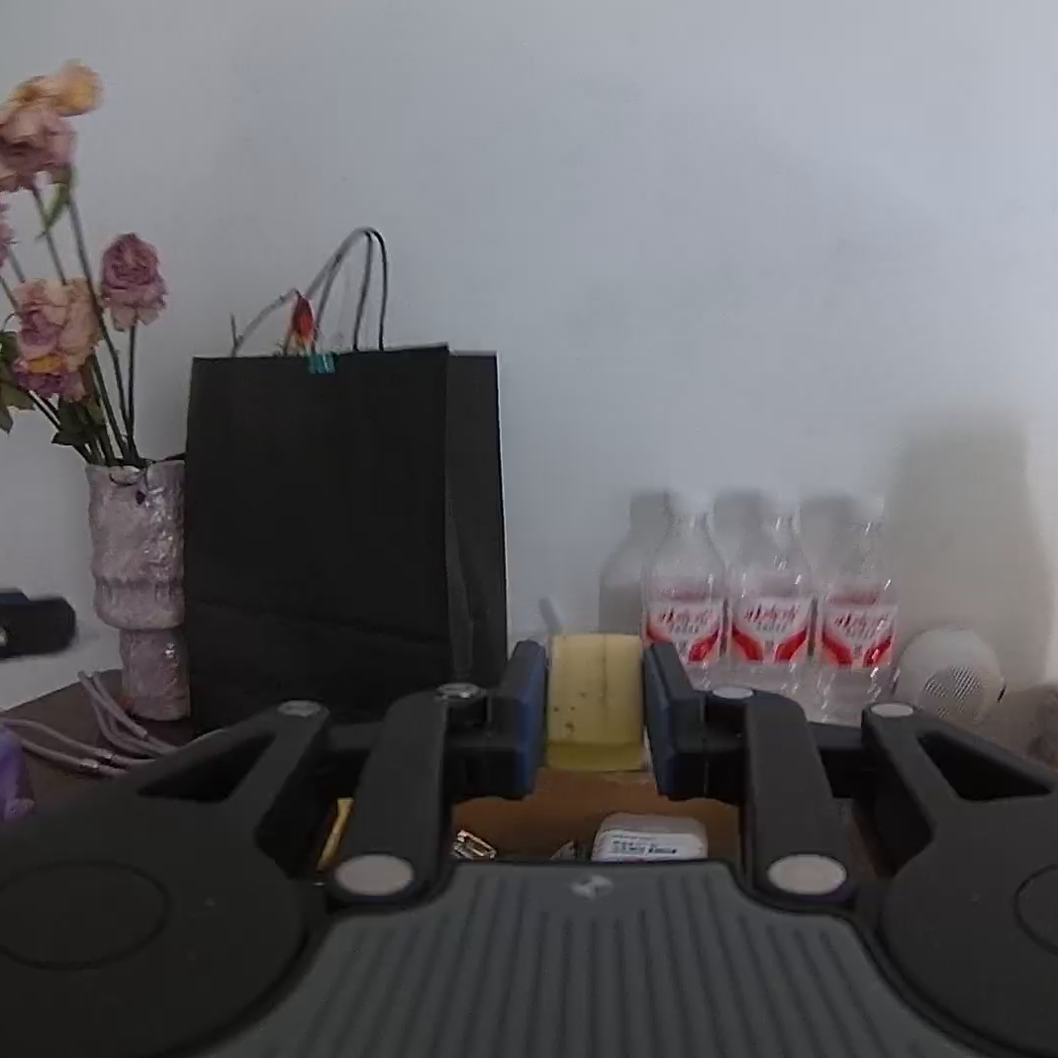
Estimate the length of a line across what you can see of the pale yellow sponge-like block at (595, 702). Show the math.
True span ≈ 2.5 cm
Opposite edges: (594, 772), (598, 633)
Span in the image = √((598 - 594)² + (772 - 633)²) = 139 px
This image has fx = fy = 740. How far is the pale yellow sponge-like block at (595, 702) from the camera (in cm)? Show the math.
Distance = focal length · true span / span in the image = 740 · 2.5 / 139 = 13.3 cm
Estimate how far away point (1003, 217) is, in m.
0.482
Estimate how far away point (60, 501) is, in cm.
72.4
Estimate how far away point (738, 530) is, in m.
0.529
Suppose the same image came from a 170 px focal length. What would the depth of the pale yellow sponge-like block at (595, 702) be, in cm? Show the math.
Distance = focal length · true span / span in the image = 170 · 2.5 / 139 = 3.1 cm
